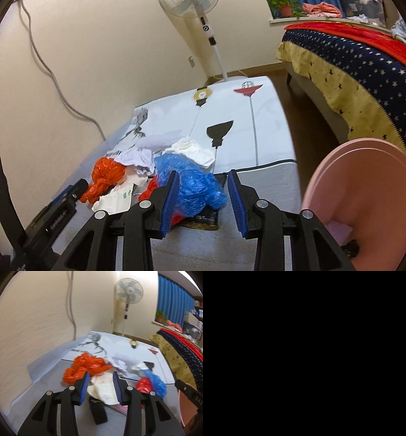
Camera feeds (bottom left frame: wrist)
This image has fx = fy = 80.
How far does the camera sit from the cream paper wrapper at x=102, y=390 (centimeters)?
The cream paper wrapper at x=102, y=390 sits about 15.7 centimeters away.
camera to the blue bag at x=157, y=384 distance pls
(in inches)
I'd say 5.9 inches.
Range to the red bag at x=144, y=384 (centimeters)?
16.2 centimeters.
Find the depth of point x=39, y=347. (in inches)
Looks like 7.0 inches.
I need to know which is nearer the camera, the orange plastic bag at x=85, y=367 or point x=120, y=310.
The orange plastic bag at x=85, y=367, it seems.
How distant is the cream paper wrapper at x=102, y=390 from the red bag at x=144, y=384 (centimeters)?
Approximately 10.2 centimeters.
